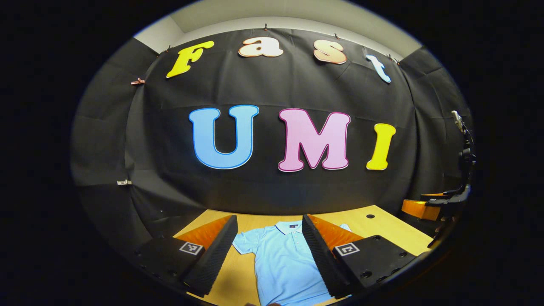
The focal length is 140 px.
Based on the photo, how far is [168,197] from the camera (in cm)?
56.9

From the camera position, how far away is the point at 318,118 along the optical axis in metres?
0.56

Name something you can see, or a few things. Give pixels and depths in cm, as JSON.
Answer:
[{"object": "shirt", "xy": [282, 259], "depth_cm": 33.9}, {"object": "wall", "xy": [272, 85], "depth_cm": 53.5}]

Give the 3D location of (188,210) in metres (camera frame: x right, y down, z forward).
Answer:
(-0.507, 0.362, 0.628)

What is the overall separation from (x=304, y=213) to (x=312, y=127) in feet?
1.63

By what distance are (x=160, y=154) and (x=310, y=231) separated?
0.79 metres

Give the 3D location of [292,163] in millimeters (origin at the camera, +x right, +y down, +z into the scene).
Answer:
(76, 37, 590)

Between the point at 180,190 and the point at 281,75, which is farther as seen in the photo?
the point at 180,190

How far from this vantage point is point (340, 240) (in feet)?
0.26

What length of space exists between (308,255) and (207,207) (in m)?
0.60

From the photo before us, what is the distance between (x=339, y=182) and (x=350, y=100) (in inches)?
18.42

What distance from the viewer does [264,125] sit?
557 mm

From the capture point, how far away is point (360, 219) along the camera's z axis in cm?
55.5

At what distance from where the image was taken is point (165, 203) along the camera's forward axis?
0.55 m

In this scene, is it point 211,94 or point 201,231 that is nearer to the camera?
point 201,231

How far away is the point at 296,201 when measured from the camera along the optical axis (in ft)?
2.13

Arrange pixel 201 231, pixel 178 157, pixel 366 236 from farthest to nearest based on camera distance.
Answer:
pixel 178 157 → pixel 366 236 → pixel 201 231

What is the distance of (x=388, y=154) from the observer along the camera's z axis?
1.913ft
